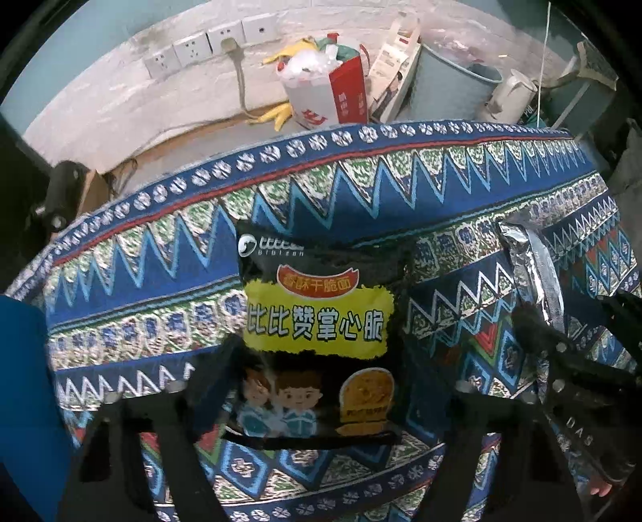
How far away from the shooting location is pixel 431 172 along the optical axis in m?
0.134

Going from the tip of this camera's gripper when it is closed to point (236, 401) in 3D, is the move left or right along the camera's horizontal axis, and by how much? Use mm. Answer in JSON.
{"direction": "left", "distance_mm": 35}

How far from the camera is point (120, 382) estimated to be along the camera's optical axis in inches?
4.00

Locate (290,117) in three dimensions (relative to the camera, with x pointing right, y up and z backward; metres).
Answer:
(-0.087, 0.455, -0.629)

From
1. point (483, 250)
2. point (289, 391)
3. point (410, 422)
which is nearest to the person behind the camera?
point (289, 391)

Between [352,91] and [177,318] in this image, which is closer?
[177,318]

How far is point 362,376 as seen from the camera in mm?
91

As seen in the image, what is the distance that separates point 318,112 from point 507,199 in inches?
17.99

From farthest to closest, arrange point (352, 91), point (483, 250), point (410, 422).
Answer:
point (352, 91), point (483, 250), point (410, 422)

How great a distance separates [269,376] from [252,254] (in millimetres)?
49

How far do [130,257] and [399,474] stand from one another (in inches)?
8.21

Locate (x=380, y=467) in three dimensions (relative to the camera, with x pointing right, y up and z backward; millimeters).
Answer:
(35, -113, -105)

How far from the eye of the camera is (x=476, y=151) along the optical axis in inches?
5.38

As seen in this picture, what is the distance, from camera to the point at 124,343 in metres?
0.109

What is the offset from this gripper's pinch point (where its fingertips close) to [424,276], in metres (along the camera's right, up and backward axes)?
(0.060, 0.031, -0.001)

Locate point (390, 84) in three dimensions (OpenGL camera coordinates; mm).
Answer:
(186, 486, -490)

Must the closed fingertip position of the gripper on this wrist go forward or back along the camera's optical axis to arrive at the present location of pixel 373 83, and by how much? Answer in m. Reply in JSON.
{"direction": "forward", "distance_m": 0.381}

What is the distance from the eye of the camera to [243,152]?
126mm

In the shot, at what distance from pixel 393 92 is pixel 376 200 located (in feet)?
1.950

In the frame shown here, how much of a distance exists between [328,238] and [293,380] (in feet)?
0.247

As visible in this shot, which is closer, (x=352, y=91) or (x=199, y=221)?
(x=199, y=221)

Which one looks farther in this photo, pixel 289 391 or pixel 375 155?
pixel 375 155

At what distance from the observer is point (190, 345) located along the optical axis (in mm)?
116

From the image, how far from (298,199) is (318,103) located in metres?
0.432

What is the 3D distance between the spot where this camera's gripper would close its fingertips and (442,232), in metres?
0.095

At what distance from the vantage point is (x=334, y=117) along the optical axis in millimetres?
470

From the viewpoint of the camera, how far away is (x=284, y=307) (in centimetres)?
9.2
